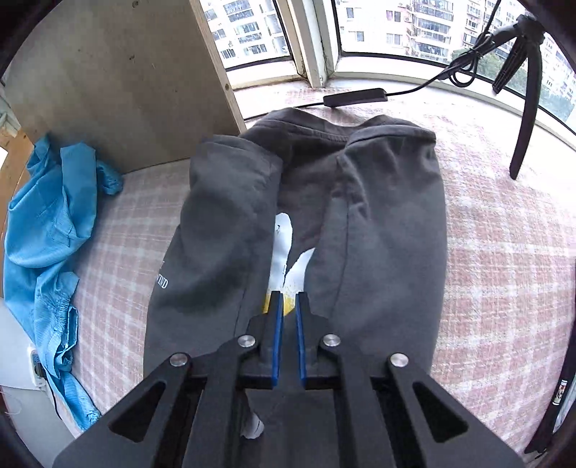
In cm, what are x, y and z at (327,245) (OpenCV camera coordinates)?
(2.6, 0.4, 14.5)

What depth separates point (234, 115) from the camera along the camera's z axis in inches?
7.26

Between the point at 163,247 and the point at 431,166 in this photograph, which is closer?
the point at 431,166

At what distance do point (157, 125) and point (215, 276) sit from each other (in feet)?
0.625

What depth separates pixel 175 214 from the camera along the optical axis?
0.711 feet

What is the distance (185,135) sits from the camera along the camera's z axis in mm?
208

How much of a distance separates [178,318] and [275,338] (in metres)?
0.112

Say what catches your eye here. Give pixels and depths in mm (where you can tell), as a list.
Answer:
- T-shirt (378, 234): 141 mm
- black stand (526, 108)
- wooden panel (119, 90)

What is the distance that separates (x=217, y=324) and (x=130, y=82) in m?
0.252

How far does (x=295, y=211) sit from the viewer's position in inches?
6.93

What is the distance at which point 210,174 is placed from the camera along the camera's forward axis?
0.153 m

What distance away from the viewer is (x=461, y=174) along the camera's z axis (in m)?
0.154

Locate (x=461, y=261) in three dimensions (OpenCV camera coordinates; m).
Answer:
(0.138, 0.018, 0.134)

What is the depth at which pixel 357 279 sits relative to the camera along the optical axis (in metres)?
0.132

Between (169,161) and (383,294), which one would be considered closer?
(383,294)

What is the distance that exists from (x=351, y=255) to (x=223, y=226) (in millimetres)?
89

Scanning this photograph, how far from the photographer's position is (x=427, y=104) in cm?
18.7
